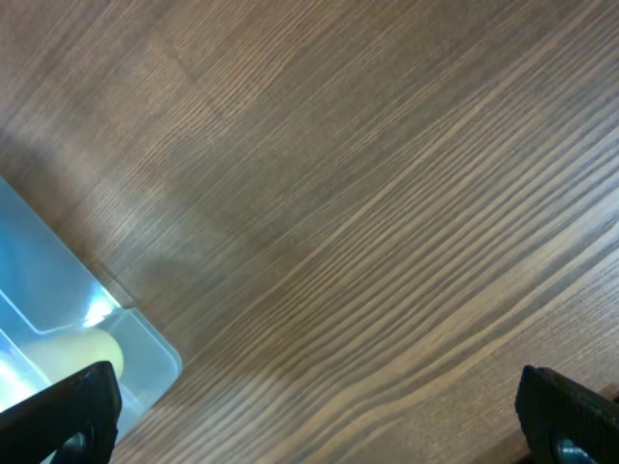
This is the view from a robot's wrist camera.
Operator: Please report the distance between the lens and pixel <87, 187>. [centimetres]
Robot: 37.6 centimetres
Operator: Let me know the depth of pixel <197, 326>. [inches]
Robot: 14.4 inches
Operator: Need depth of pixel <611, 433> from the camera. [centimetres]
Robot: 6.4 centimetres
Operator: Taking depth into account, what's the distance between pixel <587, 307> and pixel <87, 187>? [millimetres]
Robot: 416 millimetres
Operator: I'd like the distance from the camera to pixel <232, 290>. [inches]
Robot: 13.9 inches
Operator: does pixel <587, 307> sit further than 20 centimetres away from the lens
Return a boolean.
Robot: True
